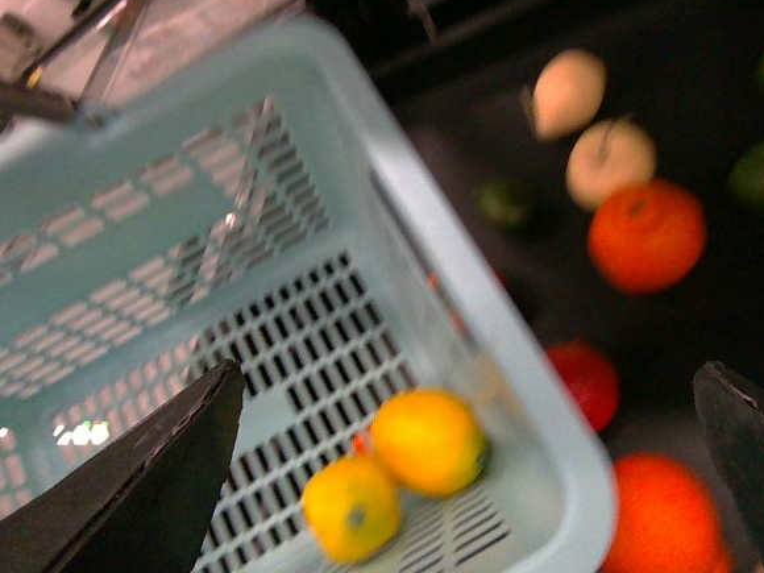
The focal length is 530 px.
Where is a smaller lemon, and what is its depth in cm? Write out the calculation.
Position in the image: (349, 499)
Opposite edges: (326, 466), (379, 546)
Size in pixels = √((379 - 326)² + (546 - 466)²) = 96 px
Real size ≈ 5.6 cm
Depth = focal length × real size / size in pixels = 530 × 5.6 / 96 = 30.9 cm
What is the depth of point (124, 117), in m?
0.254
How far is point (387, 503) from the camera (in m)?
0.313
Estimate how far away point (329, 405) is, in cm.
39.0
